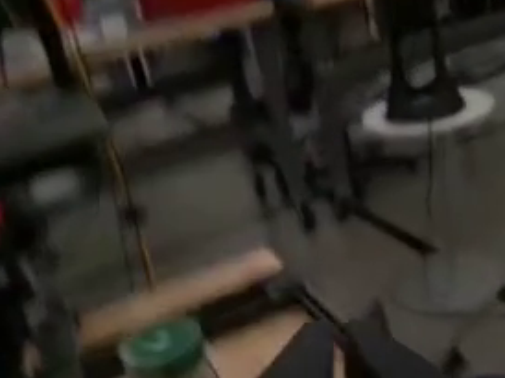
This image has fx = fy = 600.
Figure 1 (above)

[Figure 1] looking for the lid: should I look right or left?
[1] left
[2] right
[1]
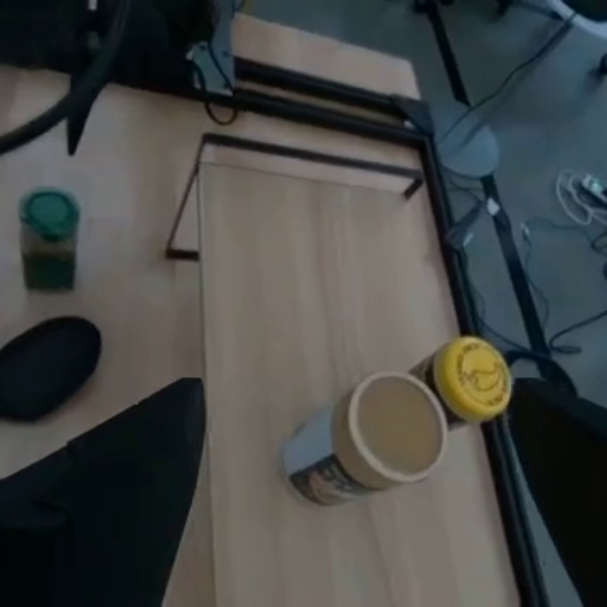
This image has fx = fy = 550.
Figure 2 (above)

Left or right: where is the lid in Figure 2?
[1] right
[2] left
[1]
